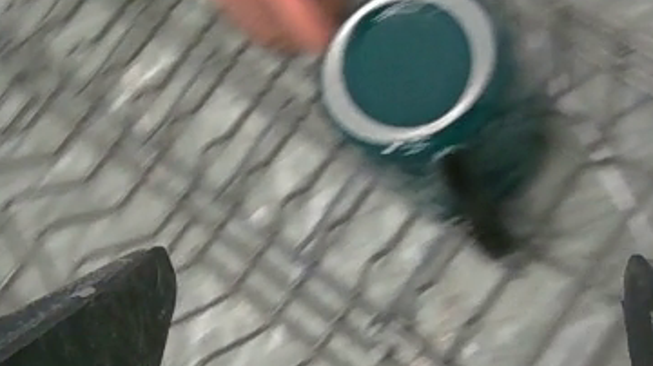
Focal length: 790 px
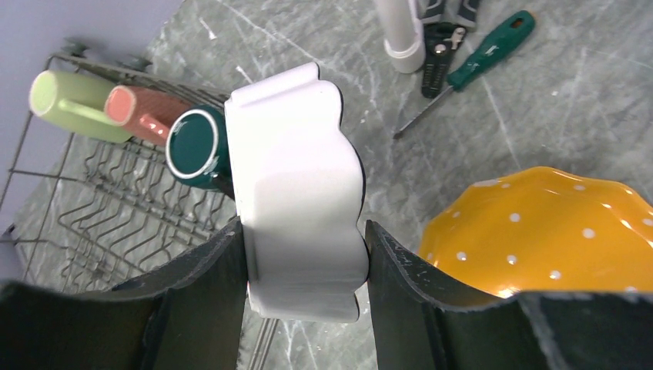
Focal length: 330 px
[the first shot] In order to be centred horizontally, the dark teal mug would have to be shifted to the left.
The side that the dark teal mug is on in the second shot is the left.
